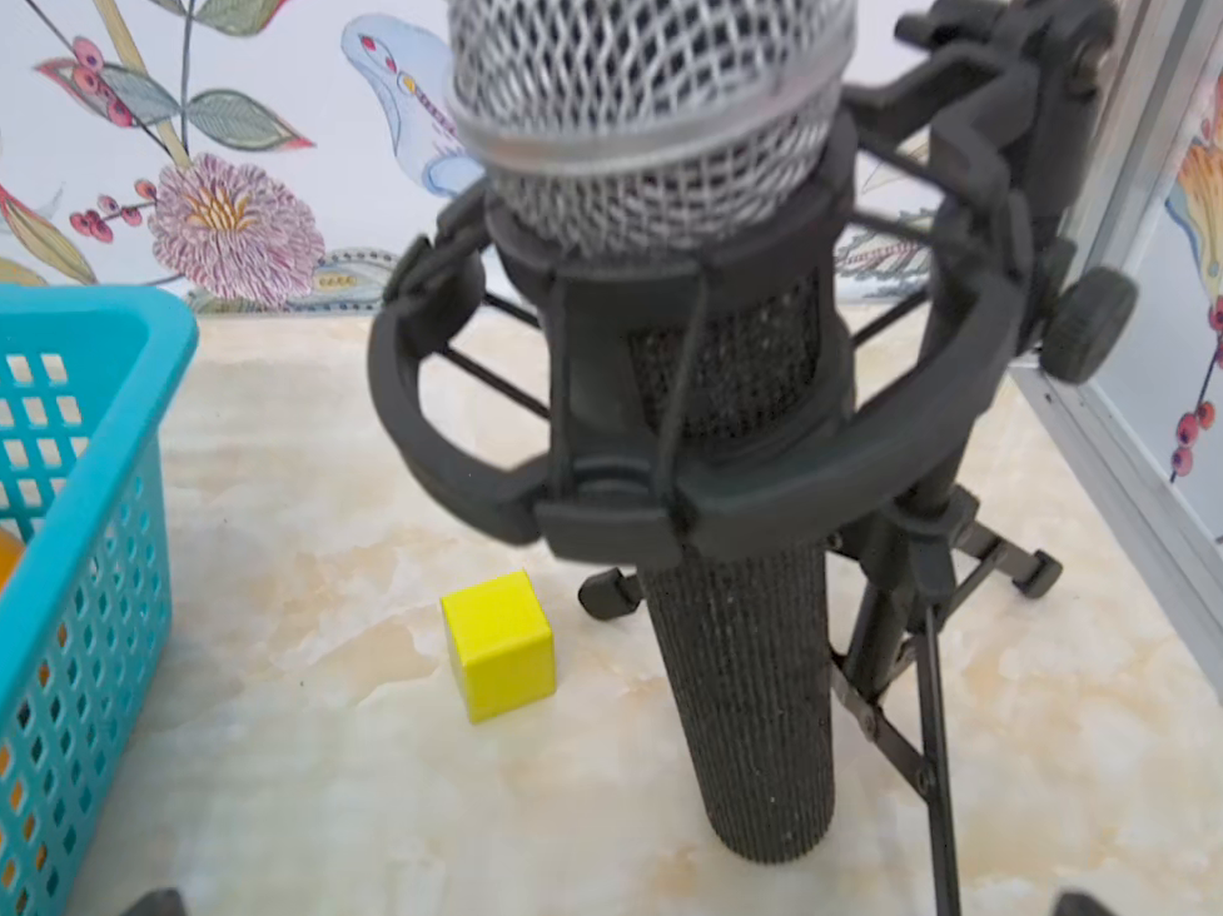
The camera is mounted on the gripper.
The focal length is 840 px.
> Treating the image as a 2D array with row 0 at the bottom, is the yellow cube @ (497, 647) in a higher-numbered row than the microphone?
no
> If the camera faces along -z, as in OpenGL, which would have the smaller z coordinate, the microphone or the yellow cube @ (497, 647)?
the yellow cube
